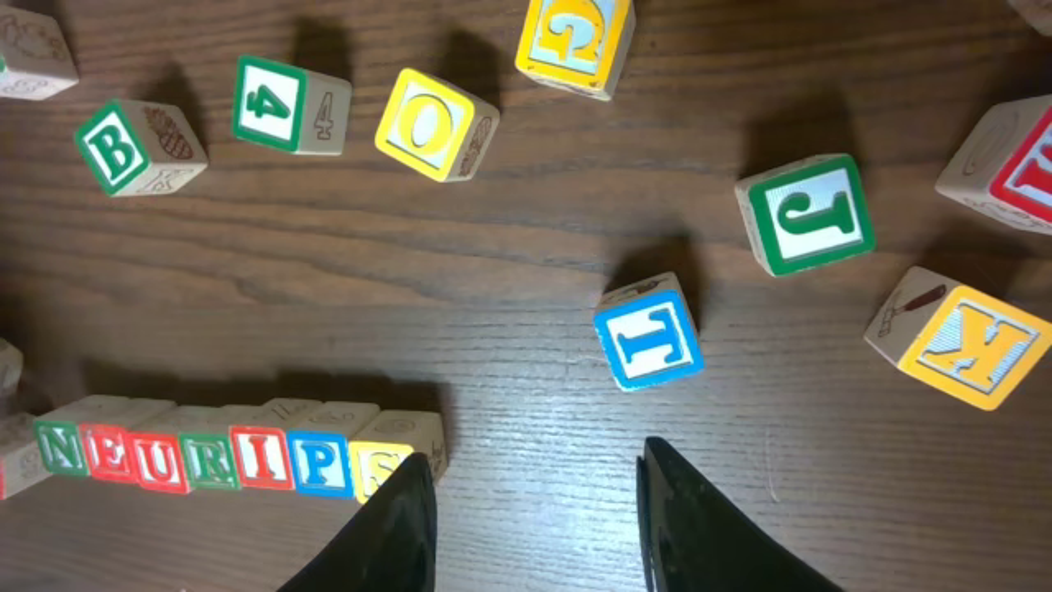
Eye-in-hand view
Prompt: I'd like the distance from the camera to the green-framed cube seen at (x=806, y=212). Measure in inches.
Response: 6.2 in

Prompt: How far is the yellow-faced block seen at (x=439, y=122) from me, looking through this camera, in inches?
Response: 7.1 in

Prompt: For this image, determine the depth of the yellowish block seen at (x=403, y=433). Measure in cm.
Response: 22.2 cm

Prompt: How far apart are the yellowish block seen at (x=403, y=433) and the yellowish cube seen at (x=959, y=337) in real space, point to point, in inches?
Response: 7.7 in

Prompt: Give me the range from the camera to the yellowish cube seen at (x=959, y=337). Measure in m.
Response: 0.156 m

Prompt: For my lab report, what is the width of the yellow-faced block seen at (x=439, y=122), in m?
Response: 0.038 m

